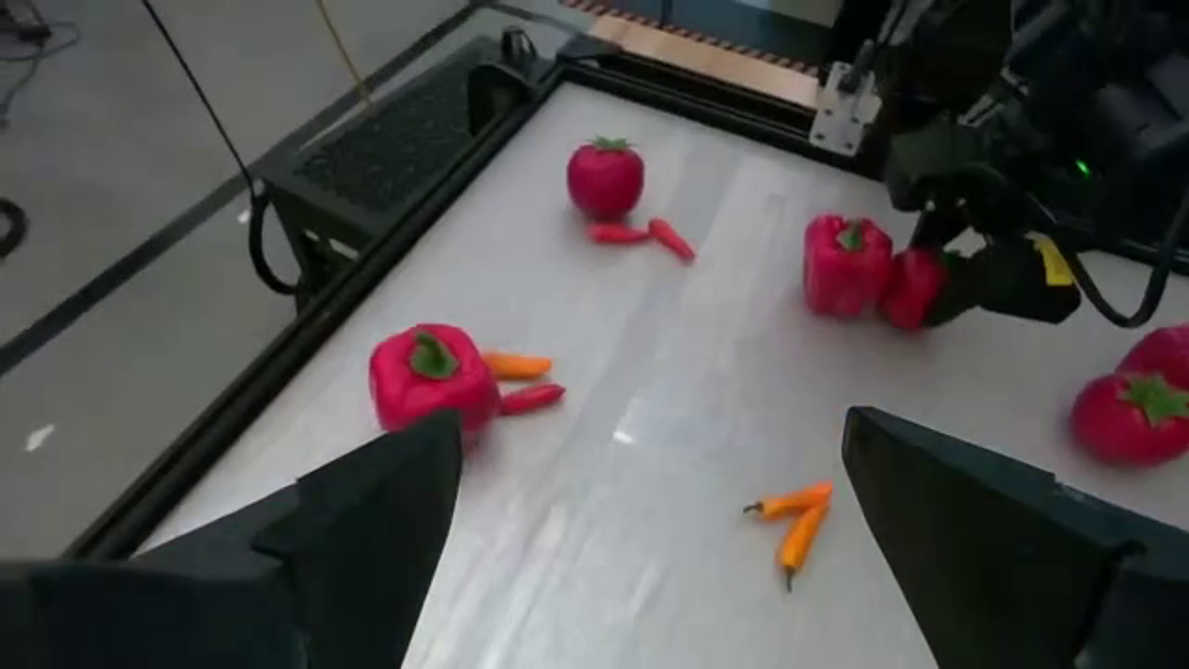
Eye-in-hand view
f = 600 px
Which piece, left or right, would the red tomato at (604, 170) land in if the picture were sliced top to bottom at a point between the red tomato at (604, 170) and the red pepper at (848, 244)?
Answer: left
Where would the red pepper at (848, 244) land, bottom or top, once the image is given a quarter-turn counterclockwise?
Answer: top
